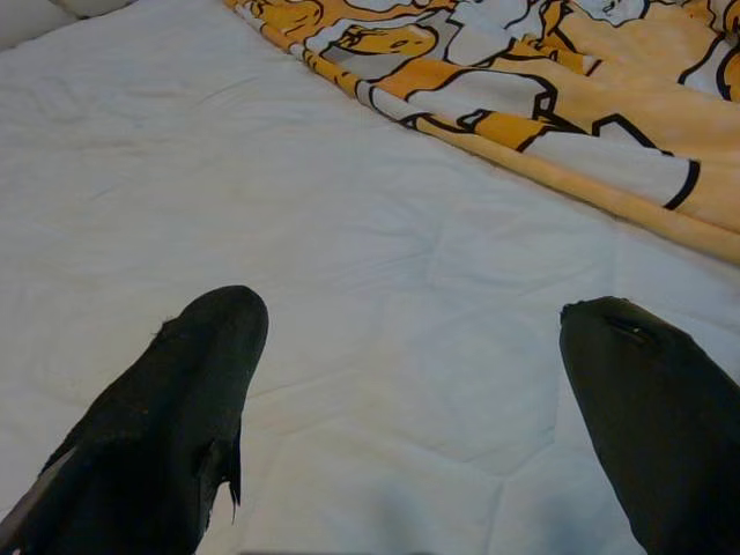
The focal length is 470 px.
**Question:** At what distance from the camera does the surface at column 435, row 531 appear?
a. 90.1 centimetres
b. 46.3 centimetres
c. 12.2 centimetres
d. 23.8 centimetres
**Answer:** d

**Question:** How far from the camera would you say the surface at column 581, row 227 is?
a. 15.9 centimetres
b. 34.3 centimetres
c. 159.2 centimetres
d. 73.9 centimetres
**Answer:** b

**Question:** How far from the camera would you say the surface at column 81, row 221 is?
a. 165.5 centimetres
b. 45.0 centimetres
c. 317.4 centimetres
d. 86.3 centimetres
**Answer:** b

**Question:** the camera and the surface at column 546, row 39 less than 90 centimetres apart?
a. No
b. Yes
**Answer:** b

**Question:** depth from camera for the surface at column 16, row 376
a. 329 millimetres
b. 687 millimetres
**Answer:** a

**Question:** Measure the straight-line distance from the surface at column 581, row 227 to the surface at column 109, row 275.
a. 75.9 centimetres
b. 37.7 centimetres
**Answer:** b

